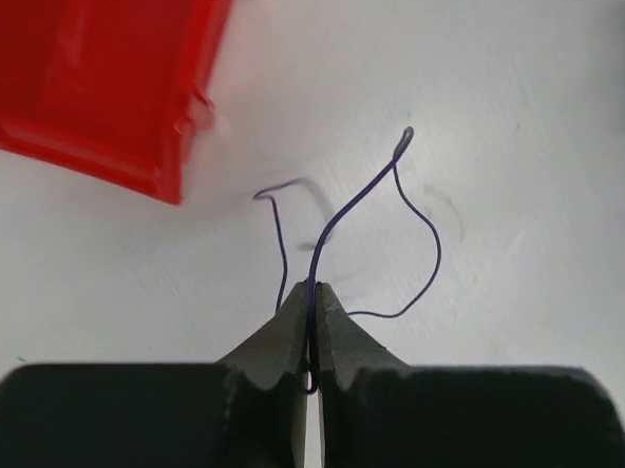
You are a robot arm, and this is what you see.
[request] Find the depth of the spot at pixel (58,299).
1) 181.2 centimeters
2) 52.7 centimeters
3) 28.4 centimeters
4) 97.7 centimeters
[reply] 3
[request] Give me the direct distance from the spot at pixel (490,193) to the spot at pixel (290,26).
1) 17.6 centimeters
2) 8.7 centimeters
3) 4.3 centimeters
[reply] 1
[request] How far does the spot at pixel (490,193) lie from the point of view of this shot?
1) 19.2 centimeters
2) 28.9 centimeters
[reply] 2
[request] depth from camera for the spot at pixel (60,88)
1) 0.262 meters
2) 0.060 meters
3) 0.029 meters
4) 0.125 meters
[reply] 1
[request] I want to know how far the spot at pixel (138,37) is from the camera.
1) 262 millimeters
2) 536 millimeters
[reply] 1
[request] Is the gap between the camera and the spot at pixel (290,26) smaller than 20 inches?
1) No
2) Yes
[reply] 2
